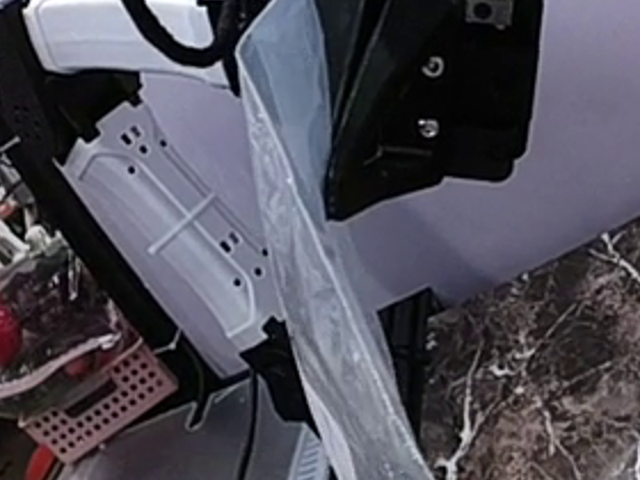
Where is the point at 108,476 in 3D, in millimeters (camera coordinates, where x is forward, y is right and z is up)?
(874, -250, -277)

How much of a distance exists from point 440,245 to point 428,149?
1.762 ft

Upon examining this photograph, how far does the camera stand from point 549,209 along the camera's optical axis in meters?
0.740

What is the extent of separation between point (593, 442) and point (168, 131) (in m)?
0.491

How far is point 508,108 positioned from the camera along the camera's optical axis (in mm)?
258

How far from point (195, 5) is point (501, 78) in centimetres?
19.1

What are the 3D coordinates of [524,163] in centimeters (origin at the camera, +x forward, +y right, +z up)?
(72.4, 19.4, 7.2)

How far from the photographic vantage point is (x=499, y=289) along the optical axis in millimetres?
732

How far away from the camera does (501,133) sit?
10.19 inches

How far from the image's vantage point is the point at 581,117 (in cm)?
69.2

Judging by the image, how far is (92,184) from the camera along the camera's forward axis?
55.4 centimetres

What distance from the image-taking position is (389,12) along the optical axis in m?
0.223

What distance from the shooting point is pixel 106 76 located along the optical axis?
0.549 metres

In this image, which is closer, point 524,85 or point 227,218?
point 524,85

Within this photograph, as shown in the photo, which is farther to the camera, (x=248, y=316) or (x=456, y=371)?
(x=456, y=371)

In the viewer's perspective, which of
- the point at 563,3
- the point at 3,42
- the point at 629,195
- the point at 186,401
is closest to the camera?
the point at 3,42

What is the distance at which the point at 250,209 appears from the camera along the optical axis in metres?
0.789

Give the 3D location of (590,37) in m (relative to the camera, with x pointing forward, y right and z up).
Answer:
(0.656, 0.242, 0.180)

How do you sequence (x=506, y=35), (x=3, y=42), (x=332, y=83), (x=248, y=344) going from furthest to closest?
1. (x=248, y=344)
2. (x=3, y=42)
3. (x=506, y=35)
4. (x=332, y=83)

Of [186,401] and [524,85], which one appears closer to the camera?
[524,85]

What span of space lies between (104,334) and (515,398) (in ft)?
1.672

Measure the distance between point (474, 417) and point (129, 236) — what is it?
432mm

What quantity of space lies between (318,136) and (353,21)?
4.5 centimetres
